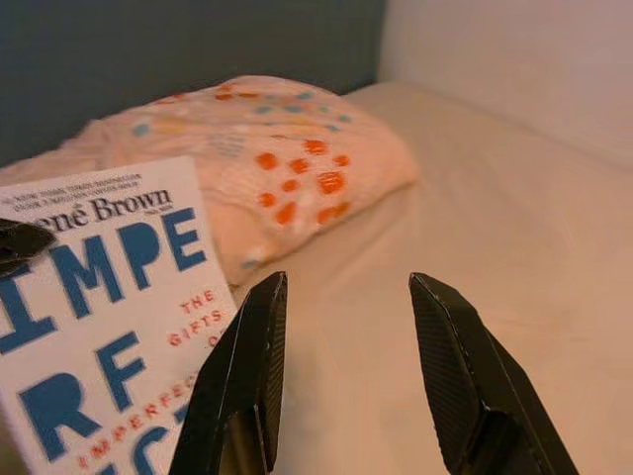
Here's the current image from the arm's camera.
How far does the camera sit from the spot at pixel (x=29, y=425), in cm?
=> Close to 21.2 cm.
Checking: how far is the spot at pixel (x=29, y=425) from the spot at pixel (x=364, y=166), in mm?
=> The distance is about 522 mm.
